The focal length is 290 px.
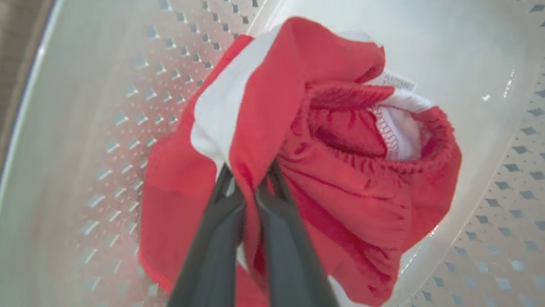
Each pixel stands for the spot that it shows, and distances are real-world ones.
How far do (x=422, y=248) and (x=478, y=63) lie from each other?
0.438 ft

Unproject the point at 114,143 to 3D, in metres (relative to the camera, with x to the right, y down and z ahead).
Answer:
(-0.075, -0.005, 0.134)

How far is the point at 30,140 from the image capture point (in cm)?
9.3

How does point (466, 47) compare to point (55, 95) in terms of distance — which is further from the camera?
point (466, 47)

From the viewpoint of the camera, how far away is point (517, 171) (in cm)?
17.7

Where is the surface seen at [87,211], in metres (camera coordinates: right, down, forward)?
(-0.086, 0.027, 0.133)

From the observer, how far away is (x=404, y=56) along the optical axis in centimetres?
20.5

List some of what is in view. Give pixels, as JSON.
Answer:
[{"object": "clothing", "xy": [348, 169]}]

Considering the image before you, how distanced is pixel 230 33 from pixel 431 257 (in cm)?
20.2

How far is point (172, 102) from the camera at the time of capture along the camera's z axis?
0.544 ft

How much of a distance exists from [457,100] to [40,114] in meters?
0.24

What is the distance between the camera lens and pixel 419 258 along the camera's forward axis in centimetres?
21.1

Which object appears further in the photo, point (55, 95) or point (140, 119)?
point (140, 119)

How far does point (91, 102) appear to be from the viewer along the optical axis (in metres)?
0.11

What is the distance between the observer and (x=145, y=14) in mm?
115

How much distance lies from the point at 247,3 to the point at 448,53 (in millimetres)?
143

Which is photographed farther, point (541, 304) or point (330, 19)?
point (330, 19)

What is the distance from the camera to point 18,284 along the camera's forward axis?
103 mm
